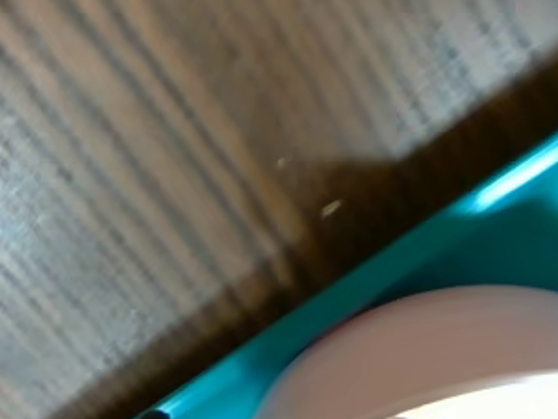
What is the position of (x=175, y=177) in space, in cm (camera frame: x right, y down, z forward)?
(-2.0, -0.6, 11.7)

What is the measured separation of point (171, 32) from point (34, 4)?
24 mm

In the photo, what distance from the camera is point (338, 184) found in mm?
117

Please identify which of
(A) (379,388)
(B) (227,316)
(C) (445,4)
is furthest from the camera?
(B) (227,316)

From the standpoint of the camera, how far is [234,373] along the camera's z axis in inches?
5.07

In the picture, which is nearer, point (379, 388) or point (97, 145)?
point (379, 388)

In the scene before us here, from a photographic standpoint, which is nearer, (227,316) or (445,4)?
(445,4)

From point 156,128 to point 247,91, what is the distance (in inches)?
0.73

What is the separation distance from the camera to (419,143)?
4.49 inches

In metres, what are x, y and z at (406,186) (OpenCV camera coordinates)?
(0.025, -0.004, 0.117)

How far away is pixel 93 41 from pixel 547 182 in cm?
8.6

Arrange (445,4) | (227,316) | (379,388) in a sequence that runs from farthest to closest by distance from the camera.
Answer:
(227,316) > (445,4) > (379,388)

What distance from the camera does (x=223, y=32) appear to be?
10.7cm

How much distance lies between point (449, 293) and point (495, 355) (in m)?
0.031

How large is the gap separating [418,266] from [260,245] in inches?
1.24

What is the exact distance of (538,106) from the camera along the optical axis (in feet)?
0.365

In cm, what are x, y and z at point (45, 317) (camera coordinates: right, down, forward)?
(-5.0, 2.3, 12.9)

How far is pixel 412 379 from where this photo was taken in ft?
0.265

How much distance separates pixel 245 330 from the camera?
0.424 feet

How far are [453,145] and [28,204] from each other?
0.274 feet

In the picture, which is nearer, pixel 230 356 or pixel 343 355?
pixel 343 355

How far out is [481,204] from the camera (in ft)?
0.369

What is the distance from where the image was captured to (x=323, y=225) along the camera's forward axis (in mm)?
120
